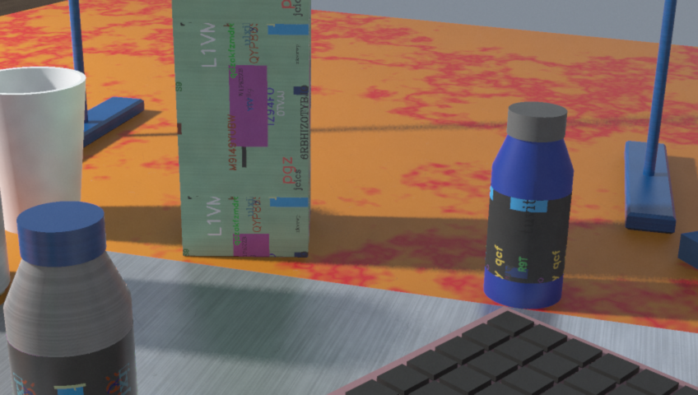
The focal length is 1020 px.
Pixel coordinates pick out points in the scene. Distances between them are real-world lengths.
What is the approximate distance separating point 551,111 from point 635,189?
18.8 centimetres

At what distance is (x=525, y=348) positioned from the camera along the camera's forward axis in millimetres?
463

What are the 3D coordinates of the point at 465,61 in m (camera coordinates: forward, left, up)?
(1.079, -0.124, 0.145)

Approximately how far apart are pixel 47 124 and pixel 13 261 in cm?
8.2

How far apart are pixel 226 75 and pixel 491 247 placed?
0.562ft

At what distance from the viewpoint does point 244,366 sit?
1.566 feet

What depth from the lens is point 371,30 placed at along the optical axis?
1223mm

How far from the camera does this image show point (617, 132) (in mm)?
845

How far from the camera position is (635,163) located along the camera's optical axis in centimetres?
73.2

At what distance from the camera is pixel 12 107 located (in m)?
0.583

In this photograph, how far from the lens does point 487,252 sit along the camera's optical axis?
21.52 inches

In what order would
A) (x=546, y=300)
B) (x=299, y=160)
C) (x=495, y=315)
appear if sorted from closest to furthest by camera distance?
(x=495, y=315) < (x=546, y=300) < (x=299, y=160)

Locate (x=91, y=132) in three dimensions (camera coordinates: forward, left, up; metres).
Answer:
(0.788, 0.200, 0.051)

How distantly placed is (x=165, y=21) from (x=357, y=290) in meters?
0.782

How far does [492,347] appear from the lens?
0.468 metres

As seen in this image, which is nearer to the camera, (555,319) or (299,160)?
(555,319)

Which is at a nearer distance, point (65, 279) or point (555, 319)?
point (65, 279)

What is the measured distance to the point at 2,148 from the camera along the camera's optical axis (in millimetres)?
596

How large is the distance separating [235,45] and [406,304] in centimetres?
16.7

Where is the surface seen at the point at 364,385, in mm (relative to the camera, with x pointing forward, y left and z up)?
(431, -6, -80)

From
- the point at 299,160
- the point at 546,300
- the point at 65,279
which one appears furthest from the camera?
the point at 299,160

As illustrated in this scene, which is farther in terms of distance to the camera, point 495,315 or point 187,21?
point 187,21

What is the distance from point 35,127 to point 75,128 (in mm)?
27
